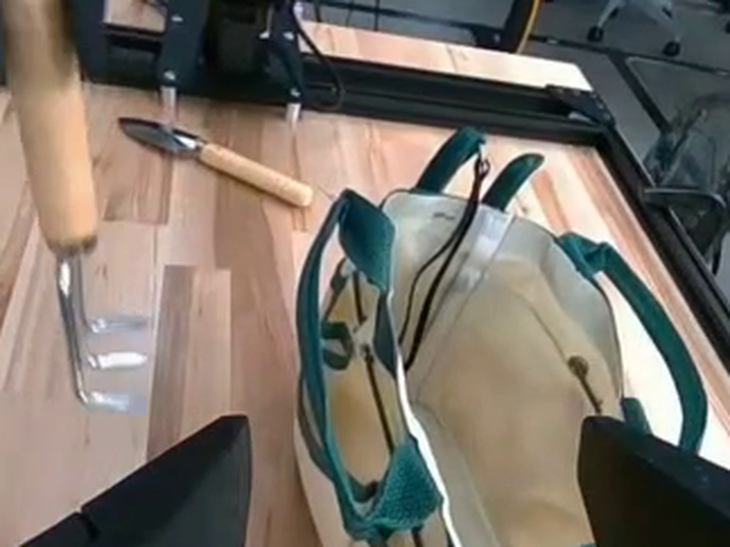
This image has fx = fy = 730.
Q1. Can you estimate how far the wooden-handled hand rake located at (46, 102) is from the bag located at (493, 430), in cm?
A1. Close to 28.3 cm.

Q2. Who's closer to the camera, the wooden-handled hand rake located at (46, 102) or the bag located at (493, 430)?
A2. the wooden-handled hand rake

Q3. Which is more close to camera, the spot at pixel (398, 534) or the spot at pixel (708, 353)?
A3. Closer: the spot at pixel (398, 534)

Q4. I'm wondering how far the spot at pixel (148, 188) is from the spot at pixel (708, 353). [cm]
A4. Straight line: 43.2 cm.

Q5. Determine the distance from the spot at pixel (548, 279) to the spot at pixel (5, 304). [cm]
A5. Close to 31.2 cm.

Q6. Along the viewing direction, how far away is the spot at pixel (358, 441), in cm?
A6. 28.1 cm.

